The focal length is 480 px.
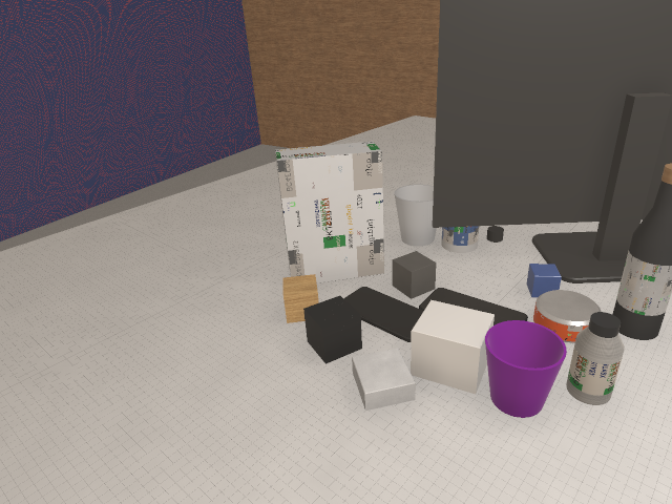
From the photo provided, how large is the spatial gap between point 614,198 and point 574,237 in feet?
0.47

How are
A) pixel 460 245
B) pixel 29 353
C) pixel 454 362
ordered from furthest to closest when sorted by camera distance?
pixel 460 245
pixel 29 353
pixel 454 362

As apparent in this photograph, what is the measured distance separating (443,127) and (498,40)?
0.14 m

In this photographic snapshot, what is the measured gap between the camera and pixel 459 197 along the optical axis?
0.77 m

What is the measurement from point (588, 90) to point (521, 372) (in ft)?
1.50

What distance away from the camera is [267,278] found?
828mm

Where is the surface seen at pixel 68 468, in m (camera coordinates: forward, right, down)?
(0.512, -0.273, 0.222)

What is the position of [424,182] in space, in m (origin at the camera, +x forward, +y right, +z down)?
(1.206, 0.227, -0.177)

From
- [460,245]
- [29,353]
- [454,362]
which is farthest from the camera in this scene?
[460,245]

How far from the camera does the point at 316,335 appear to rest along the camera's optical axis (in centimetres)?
62.5

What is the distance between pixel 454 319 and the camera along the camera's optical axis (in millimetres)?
573

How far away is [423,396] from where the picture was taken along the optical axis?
0.56 metres

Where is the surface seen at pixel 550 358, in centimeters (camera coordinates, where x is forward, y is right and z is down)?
(52.5, 24.2, 12.0)

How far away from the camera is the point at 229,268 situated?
0.87m

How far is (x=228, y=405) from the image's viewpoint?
1.878 feet

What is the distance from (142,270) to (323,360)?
43.1 centimetres

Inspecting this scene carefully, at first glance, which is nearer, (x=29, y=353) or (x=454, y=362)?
(x=454, y=362)

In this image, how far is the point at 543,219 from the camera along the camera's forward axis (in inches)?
30.93

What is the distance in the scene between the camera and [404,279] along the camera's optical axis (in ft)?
2.44

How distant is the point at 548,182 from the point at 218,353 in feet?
1.86

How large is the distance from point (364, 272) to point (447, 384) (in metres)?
0.28
